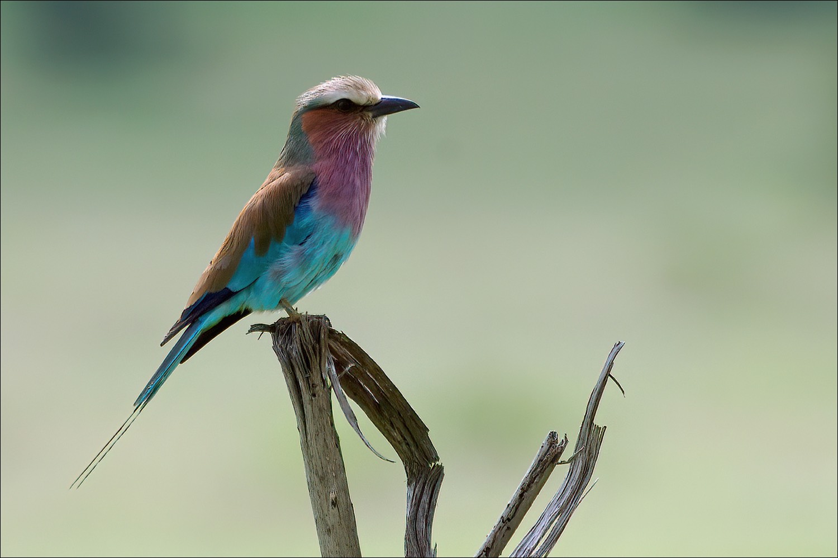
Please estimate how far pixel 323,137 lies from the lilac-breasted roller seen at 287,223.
7.2 cm
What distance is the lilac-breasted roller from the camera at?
85.8 cm
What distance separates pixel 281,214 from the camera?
86.0 cm
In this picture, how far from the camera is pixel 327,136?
88.5 cm
